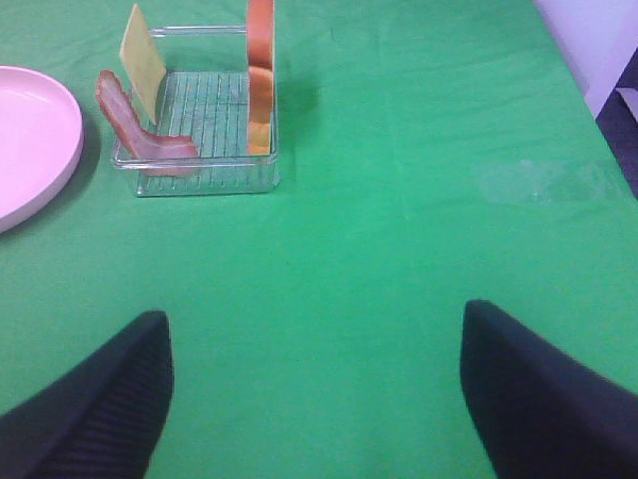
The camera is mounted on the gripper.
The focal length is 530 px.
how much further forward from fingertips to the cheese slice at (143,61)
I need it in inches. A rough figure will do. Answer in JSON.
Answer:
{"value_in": 17}
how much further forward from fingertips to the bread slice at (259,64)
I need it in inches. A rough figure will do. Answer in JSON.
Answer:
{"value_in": 13}
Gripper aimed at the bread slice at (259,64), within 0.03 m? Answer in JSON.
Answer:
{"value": false}
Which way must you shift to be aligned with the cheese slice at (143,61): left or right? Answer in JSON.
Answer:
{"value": "left"}
